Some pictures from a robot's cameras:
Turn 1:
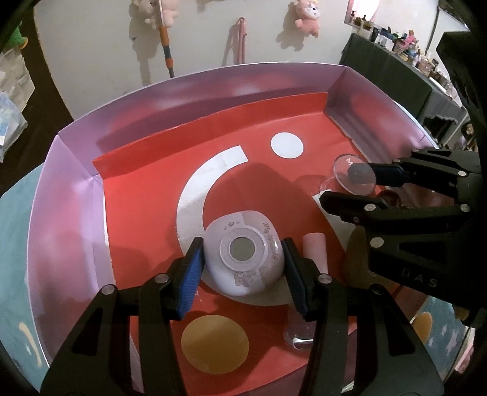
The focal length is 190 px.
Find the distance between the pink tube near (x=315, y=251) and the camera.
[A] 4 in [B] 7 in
[A]
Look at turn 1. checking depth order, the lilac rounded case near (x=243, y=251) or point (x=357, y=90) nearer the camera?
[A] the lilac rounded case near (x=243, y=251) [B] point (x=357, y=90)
[A]
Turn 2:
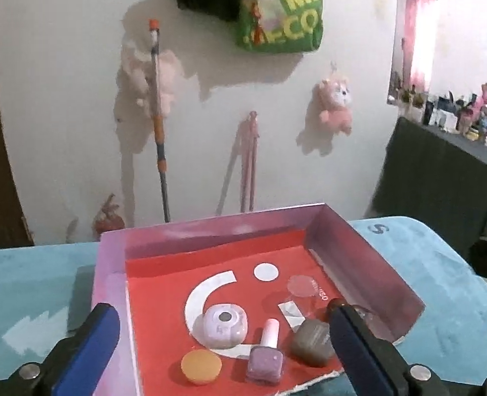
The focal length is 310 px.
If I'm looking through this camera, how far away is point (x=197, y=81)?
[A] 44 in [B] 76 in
[A]
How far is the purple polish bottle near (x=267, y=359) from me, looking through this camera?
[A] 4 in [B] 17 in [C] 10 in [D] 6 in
[C]
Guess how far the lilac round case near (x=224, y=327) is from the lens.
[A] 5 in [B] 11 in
[B]
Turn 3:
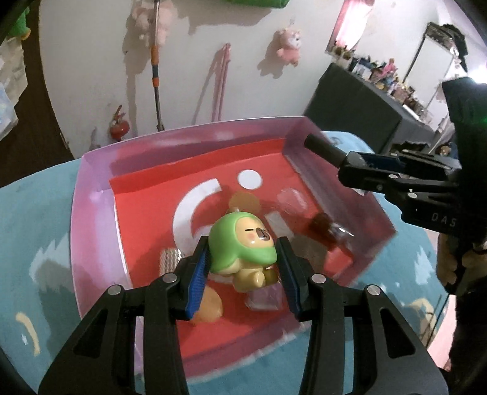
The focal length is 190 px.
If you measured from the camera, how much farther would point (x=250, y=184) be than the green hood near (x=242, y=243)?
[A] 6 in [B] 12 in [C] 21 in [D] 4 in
[A]
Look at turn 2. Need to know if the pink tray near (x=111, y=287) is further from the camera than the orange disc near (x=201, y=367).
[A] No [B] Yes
[B]
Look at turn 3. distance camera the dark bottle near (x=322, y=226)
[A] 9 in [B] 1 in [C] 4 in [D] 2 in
[A]
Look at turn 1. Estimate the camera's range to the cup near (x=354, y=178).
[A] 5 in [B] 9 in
[A]
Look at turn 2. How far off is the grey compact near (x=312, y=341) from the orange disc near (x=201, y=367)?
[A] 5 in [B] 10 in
[A]
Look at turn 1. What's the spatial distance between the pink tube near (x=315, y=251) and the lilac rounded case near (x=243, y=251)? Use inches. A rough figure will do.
2 in
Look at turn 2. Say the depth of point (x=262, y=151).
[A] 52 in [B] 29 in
[A]
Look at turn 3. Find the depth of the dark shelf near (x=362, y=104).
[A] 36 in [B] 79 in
[A]
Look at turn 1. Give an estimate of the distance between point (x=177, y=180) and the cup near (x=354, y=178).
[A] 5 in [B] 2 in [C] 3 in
[A]
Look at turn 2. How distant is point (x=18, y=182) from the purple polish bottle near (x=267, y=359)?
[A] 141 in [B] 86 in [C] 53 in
[C]
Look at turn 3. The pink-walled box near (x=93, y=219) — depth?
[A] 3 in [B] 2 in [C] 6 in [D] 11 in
[C]
